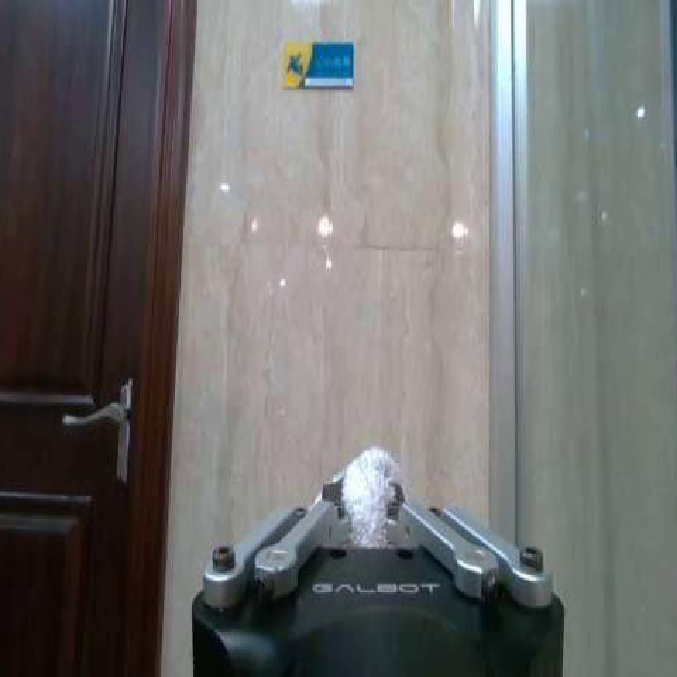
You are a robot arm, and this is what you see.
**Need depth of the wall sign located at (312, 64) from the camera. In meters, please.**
0.798 meters

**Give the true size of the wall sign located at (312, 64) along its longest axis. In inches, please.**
4.7 inches

